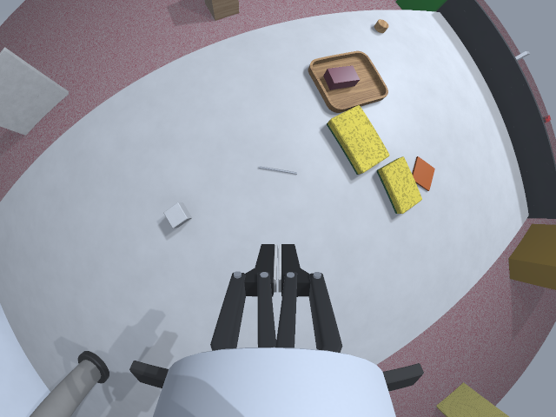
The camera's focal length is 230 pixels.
From the lens, the cube at [177, 215] is about 35.3 cm away.
The block at [340, 77] sits 38.3 cm from the camera.
In camera coordinates, the tile at [423, 173] has a depth of 42.7 cm.
By my estimate, the sponge at [358, 139] is 39.0 cm from the camera.
From where the picture was taken, the cylinder at [381, 26] is about 40.6 cm away.
For the point at [36, 105] versus the point at [197, 196], the deeper object is the point at [36, 105].
Between the point at [436, 54] and the point at [157, 331], the one more in the foreground is the point at [157, 331].
The distance separating the tray at [355, 94] and the tile at [423, 173] is roughly 21.9 cm.
